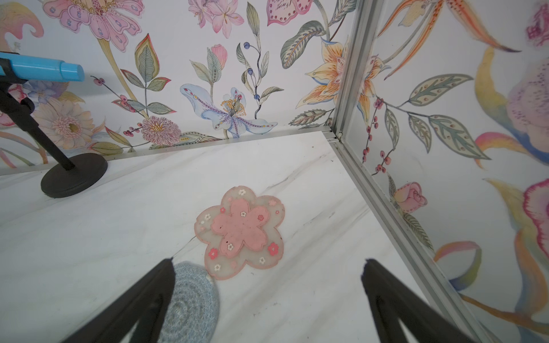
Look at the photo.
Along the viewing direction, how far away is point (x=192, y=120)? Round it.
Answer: Approx. 0.47m.
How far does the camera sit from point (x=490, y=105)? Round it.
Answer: Approx. 0.22m.
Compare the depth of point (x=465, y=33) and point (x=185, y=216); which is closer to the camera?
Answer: Point (x=465, y=33).
